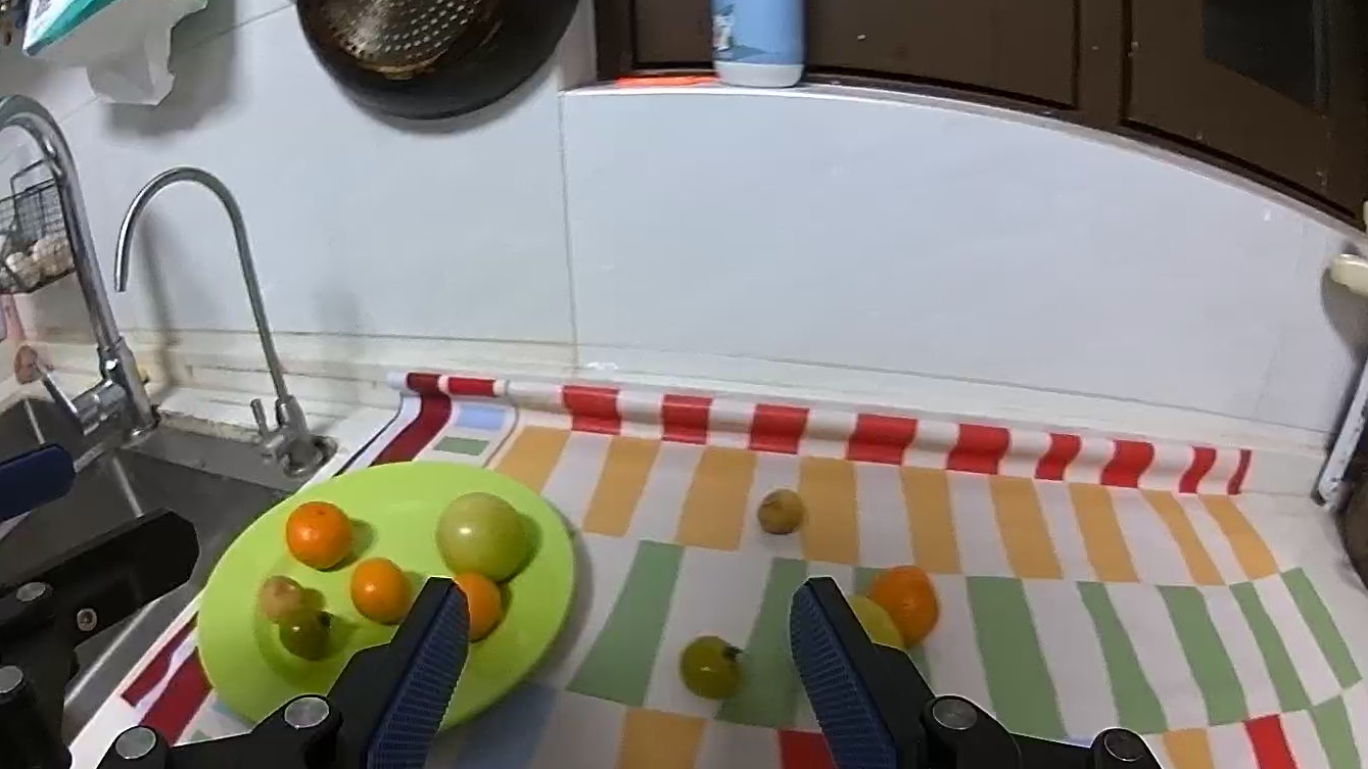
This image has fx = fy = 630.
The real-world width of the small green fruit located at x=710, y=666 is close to 2.8 centimetres.
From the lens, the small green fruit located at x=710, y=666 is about 26.1 centimetres away.
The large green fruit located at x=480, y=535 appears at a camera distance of 31.2 centimetres.
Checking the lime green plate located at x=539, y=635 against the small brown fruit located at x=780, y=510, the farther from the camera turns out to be the small brown fruit.
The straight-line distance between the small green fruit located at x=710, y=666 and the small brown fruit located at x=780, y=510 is 12.4 centimetres.
